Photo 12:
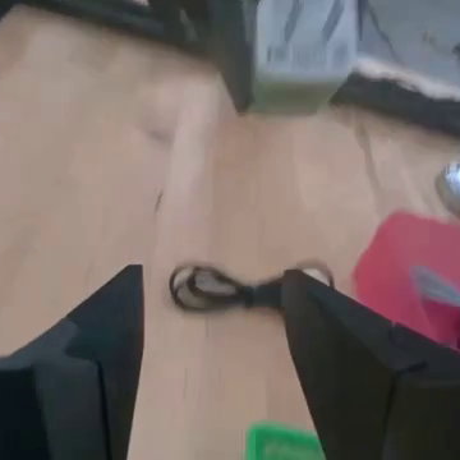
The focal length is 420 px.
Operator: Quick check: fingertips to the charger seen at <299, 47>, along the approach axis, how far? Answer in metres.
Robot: About 0.057 m.
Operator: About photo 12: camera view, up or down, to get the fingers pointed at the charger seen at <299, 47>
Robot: Up.
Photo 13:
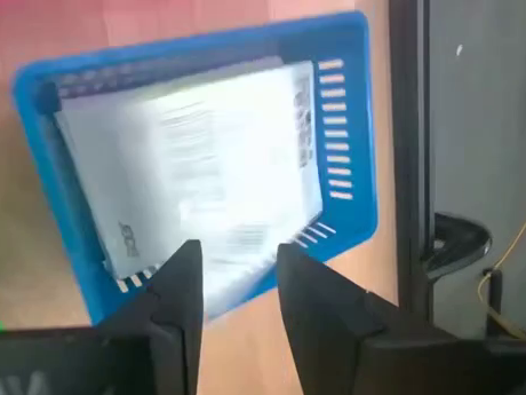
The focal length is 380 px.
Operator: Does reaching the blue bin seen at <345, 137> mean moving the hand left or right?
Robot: Right.
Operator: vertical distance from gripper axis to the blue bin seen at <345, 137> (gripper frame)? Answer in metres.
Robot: Up by 0.020 m.
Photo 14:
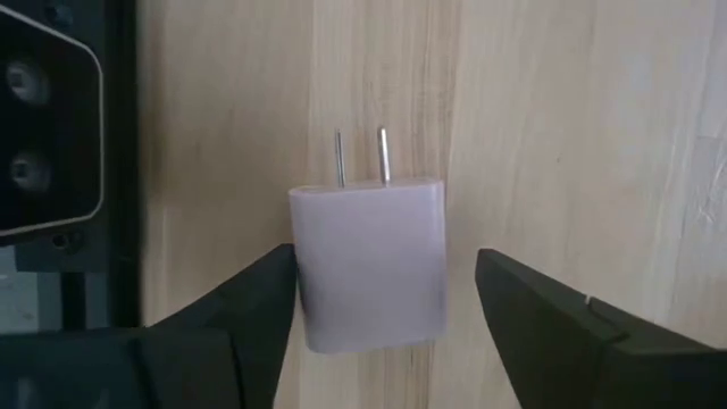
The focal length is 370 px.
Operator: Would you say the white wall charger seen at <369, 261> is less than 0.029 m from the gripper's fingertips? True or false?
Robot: True.
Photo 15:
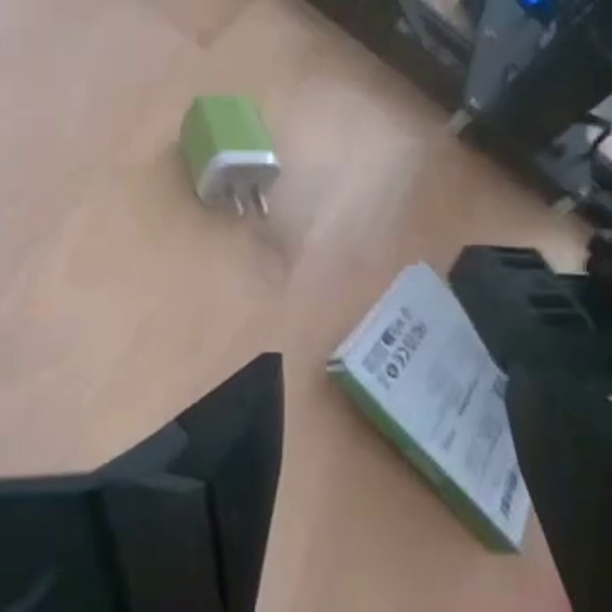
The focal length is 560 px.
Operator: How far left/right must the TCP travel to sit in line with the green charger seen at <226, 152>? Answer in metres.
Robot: Left by 0.064 m.
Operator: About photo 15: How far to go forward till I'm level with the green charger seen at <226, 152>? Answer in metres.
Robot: About 0.141 m.
